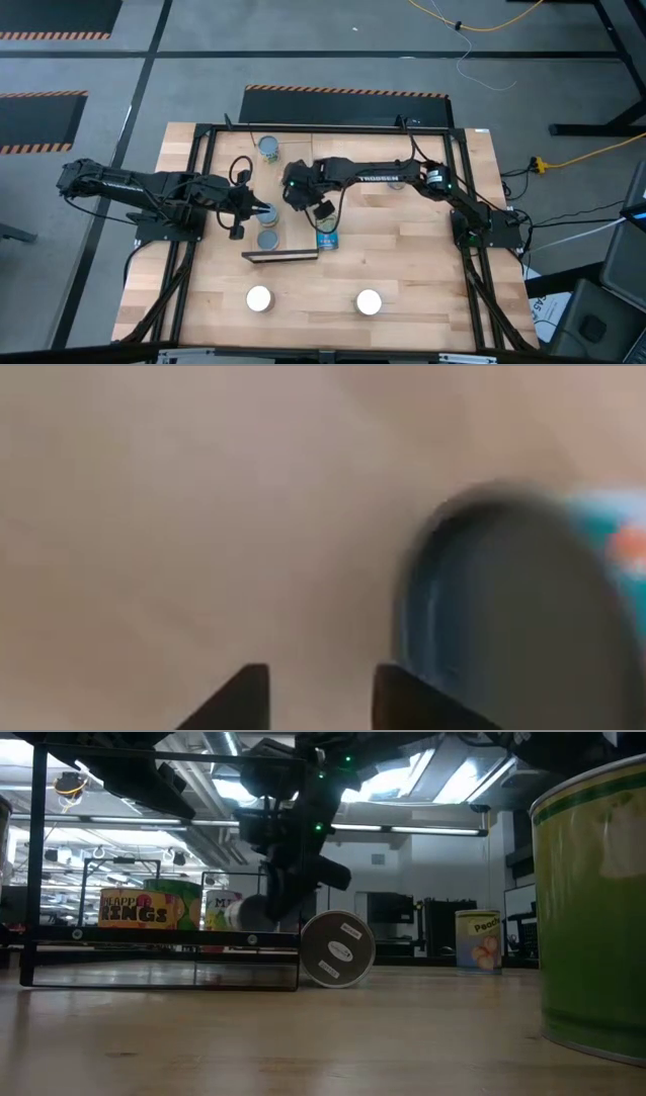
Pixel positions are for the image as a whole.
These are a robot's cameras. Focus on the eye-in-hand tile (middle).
<question>Depth check: is pixel (579,449) in front of pixel (178,534) from the camera's point of view?
A: No B: Yes</question>
<answer>A</answer>
<question>Depth check: is pixel (302,614) in front of pixel (26,524) from the camera's point of view?
A: Yes B: No</question>
<answer>B</answer>
<question>Depth check: is pixel (160,461) in front of pixel (472,545) from the camera's point of view?
A: No B: Yes</question>
<answer>B</answer>
<question>distance from camera to pixel (45,654)?
A: 0.499 m B: 0.054 m C: 0.237 m D: 0.113 m</question>
<answer>D</answer>
<question>How far from pixel (579,449) is pixel (178,534)?
A: 0.103 m B: 0.342 m C: 0.187 m</question>
<answer>A</answer>
<question>Pixel (160,461) to pixel (45,654), how far?
A: 0.025 m B: 0.041 m C: 0.069 m D: 0.116 m</question>
<answer>B</answer>
